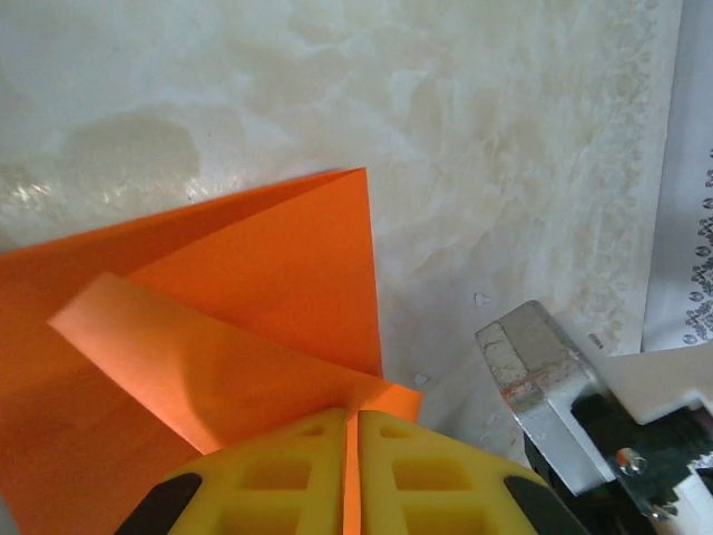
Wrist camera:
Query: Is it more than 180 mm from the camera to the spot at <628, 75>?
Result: Yes.
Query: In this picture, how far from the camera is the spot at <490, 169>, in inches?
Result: 7.6 in.
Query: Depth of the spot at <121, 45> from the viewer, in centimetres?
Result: 8.0 cm.
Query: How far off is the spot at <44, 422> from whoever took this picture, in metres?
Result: 0.076 m.
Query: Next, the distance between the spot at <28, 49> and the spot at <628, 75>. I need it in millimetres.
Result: 402 mm.
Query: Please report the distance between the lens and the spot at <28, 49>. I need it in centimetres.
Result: 7.1 cm.
